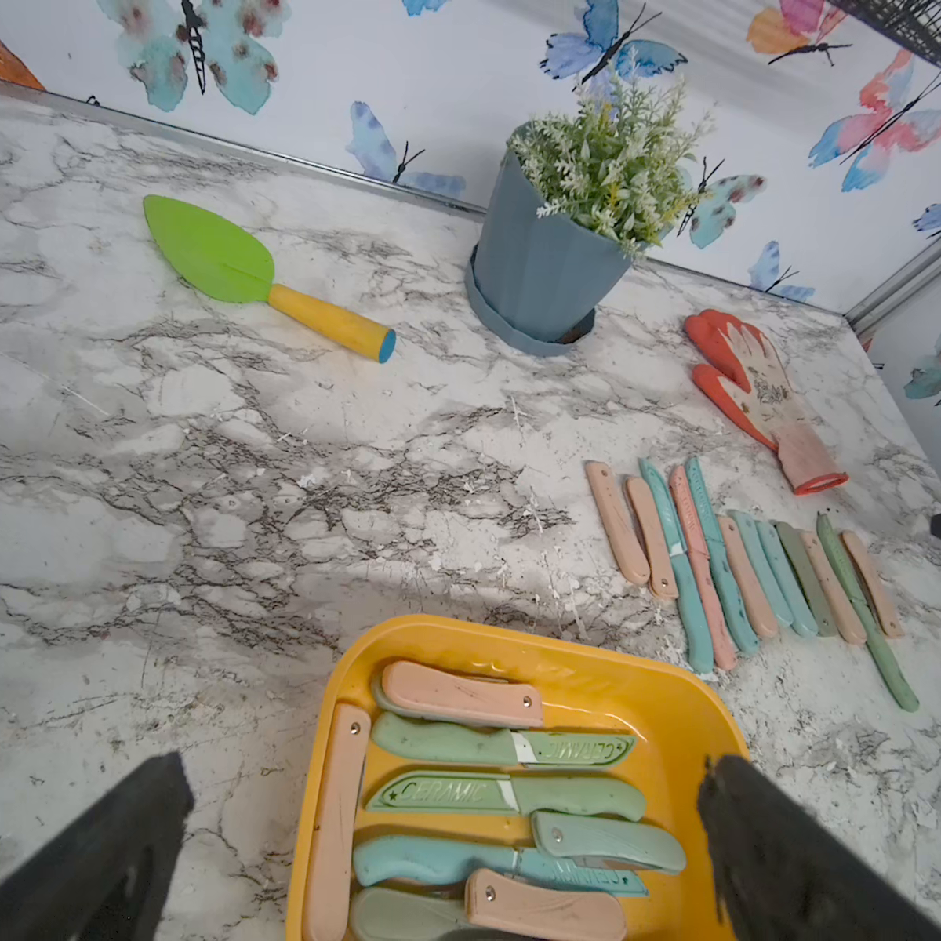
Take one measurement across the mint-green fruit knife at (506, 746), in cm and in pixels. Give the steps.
Actual span ≈ 14.8 cm
Opposite edges: (372, 734), (625, 757)
Span in pixels = √((625 − 372)² + (757 − 734)²) = 254 px
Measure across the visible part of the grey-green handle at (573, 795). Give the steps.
Actual span ≈ 7.5 cm
Opposite edges: (515, 792), (644, 800)
Span in pixels = √((644 − 515)² + (800 − 792)²) = 129 px
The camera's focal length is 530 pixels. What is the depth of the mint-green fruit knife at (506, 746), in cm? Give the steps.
Distance from the camera = focal length × actual span ÷ span in pixels = 530 × 14.8 ÷ 254 = 30.9 cm
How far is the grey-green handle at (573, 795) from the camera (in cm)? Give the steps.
Distance from the camera = focal length × actual span ÷ span in pixels = 530 × 7.5 ÷ 129 = 30.8 cm
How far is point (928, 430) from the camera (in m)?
0.698
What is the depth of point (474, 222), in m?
0.546
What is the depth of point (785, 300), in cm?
72.0
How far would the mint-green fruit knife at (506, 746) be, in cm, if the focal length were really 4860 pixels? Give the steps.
Distance from the camera = focal length × actual span ÷ span in pixels = 4860 × 14.8 ÷ 254 = 283.2 cm
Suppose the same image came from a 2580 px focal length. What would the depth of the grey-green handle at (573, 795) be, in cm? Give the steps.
Distance from the camera = focal length × actual span ÷ span in pixels = 2580 × 7.5 ÷ 129 = 150.0 cm
